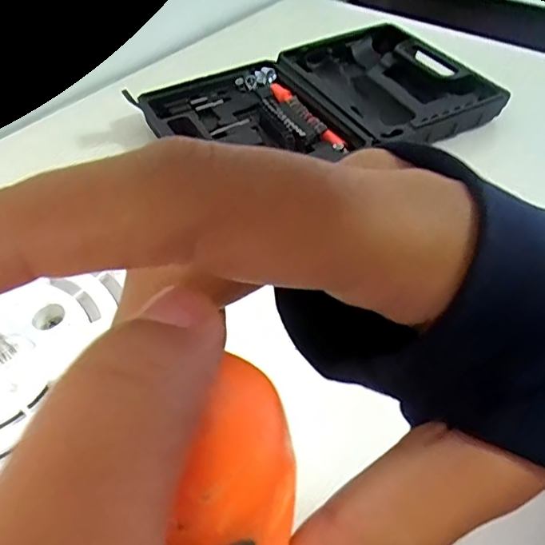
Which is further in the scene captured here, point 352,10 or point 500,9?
point 352,10

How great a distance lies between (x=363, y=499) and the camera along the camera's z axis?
0.082 meters

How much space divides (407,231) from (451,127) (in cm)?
49.6

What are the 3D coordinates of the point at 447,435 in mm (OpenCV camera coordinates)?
(30, 28, 87)

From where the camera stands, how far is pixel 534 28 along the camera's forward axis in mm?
706

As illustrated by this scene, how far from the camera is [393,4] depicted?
3.204 feet

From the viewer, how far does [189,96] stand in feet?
1.875

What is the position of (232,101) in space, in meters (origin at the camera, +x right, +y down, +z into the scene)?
(-0.046, -0.194, 0.566)

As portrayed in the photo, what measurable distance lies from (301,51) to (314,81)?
3.17 inches

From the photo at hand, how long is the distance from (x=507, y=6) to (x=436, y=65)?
0.740ft

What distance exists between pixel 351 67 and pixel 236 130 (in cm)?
19.0

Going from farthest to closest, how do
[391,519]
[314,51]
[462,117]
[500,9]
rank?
[500,9], [314,51], [462,117], [391,519]

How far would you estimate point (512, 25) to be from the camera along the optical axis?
73.1 cm

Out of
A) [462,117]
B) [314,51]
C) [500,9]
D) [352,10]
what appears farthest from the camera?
[352,10]

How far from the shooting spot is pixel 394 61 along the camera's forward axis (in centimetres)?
59.9

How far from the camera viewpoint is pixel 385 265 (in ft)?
0.238

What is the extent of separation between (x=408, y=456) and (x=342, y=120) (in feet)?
1.507

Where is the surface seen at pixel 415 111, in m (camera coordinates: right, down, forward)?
(0.150, -0.169, 0.526)

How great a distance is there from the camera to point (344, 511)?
81mm

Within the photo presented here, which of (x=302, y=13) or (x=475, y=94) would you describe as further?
(x=302, y=13)

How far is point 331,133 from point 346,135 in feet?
0.057

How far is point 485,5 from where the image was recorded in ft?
2.493

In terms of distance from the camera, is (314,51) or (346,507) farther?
(314,51)
